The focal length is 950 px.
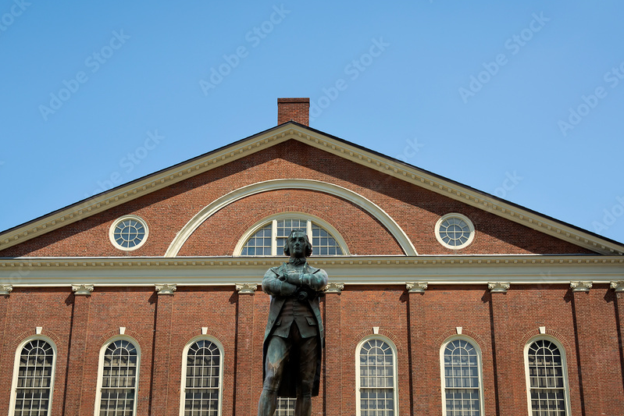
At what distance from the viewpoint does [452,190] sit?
3425 cm

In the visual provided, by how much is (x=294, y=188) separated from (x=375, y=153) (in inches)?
127

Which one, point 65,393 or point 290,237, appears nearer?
point 290,237

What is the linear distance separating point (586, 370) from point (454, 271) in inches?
215

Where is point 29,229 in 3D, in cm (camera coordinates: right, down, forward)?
(-1013, 78, 3387)

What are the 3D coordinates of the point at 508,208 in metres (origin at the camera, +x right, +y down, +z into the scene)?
(6.94, 0.00, 33.73)

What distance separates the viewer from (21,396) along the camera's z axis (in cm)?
3229

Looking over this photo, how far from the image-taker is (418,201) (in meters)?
34.5

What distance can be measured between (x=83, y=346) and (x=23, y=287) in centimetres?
323

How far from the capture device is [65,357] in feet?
107

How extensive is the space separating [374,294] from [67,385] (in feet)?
36.0

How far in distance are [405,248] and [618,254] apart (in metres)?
7.30

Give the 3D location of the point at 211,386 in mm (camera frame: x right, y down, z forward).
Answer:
(-3418, 6069, 32220)

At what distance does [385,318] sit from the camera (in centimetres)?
3301

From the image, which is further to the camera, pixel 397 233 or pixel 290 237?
pixel 397 233

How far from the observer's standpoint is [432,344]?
3255cm

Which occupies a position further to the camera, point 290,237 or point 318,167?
point 318,167

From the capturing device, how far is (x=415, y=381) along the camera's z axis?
32.1m

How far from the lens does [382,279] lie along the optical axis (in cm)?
3338

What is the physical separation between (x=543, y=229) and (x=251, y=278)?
10.4 m

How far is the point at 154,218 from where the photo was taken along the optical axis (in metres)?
34.4
